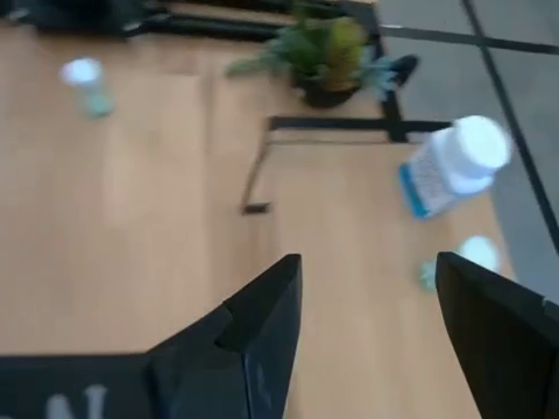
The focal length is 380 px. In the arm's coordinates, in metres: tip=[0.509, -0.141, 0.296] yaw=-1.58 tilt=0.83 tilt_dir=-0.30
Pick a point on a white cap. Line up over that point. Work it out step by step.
White cap: pixel (478, 250)
Spot straight below the gripper: (253, 344)
Offset right in the image ≈ 0.112 m
Offset up in the image ≈ 0.043 m
Image right, in the arm's axes = (cos(yaw), sin(yaw)) = (cos(-1.58), sin(-1.58)) = (-0.009, -1.000)
Image up, in the arm's axes = (-sin(yaw), cos(yaw)) = (1.000, -0.009)
Move = offset right × image right + offset up × image up = 0.112 × (-0.009, -1.000) + 0.043 × (1.000, -0.009) = (0.042, -0.112) m
Target = tip + move = (0.509, -0.141) + (0.042, -0.112) = (0.551, -0.253) m
Length of the move = √(0.042² + (-0.112)²) = 0.120 m
Lined up before moving (within 0.02 m)? 0.120 ≥ 0.02, so no
